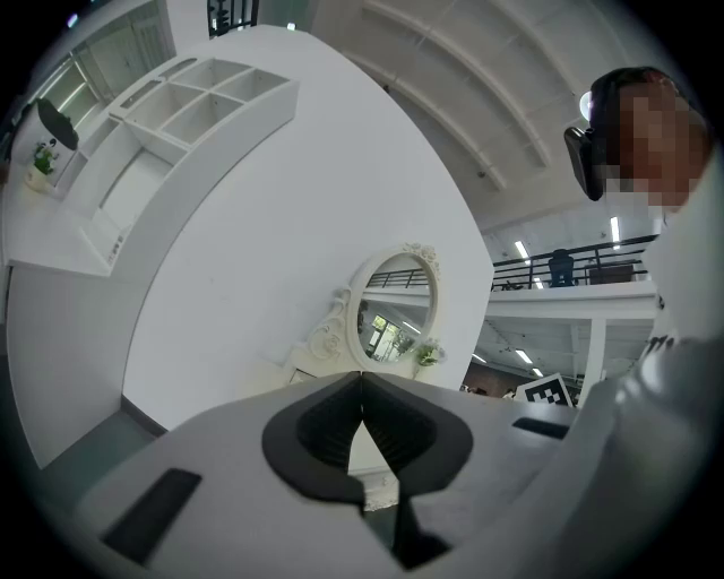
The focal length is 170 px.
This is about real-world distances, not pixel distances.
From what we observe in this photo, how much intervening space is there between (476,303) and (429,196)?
848 mm

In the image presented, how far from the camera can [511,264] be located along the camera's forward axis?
3546 mm

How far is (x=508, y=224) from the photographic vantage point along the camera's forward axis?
345.9cm

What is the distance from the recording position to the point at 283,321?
672mm

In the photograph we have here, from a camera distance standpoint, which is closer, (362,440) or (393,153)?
(362,440)

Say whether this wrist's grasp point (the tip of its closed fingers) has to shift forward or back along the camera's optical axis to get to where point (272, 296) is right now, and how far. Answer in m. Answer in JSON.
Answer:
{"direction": "forward", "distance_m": 0.550}

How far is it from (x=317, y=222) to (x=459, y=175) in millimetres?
4804

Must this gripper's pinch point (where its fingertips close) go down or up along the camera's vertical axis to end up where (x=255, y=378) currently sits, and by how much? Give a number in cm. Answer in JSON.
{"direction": "down", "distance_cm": 32.4}

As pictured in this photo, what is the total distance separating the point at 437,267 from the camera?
2.890ft

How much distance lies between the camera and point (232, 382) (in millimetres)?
577

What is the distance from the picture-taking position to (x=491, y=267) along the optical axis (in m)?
1.259

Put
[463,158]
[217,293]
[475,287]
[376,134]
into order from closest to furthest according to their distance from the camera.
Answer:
[217,293]
[376,134]
[475,287]
[463,158]

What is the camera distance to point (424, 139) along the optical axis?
41.66 inches

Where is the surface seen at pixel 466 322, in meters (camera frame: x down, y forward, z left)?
(0.232, 1.080, -0.745)

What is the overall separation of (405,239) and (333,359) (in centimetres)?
71.5

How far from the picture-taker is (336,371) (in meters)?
0.669

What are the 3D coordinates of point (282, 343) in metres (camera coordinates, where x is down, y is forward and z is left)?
(0.224, 0.664, 0.329)

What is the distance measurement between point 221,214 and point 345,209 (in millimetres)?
575

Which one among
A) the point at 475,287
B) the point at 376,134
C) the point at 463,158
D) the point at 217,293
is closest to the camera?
the point at 217,293

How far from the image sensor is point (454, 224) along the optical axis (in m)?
1.081

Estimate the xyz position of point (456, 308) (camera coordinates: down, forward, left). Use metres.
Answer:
(0.121, 1.038, -0.631)

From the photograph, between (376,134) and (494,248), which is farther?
(494,248)

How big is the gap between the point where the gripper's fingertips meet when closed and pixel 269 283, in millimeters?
675

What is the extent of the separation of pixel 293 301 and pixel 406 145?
1.268 metres

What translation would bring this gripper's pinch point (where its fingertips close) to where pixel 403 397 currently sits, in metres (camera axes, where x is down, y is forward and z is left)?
(0.000, -0.034, -0.013)

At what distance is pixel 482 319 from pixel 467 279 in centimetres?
36.3

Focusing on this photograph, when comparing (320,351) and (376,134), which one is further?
(376,134)
